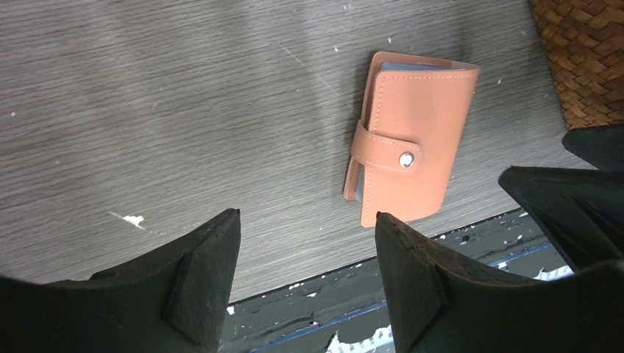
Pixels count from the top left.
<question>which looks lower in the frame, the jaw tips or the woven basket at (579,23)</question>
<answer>the jaw tips</answer>
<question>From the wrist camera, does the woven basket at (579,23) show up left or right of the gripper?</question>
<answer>right</answer>
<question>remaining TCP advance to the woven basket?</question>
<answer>10.3 centimetres</answer>
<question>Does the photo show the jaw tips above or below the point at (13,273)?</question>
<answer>above</answer>
